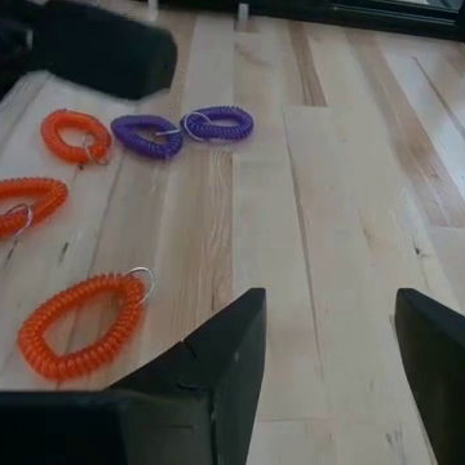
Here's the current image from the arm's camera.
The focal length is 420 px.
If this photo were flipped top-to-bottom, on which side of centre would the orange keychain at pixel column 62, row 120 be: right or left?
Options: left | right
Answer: left
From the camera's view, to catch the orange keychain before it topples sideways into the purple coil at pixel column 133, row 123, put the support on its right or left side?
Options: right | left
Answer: right
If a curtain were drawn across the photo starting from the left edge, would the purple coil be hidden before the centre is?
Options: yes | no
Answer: yes
